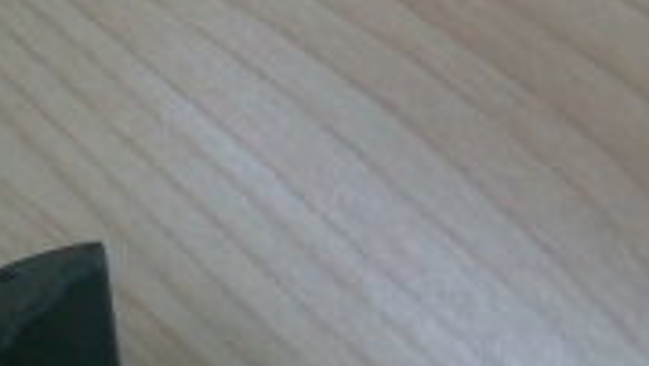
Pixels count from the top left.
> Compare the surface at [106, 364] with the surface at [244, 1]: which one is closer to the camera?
The surface at [106, 364]
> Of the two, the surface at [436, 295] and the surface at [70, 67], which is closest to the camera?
The surface at [436, 295]
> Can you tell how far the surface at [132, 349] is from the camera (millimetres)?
~102 mm
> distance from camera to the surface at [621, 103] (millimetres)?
~113 mm
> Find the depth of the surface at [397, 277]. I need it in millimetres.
~103 mm
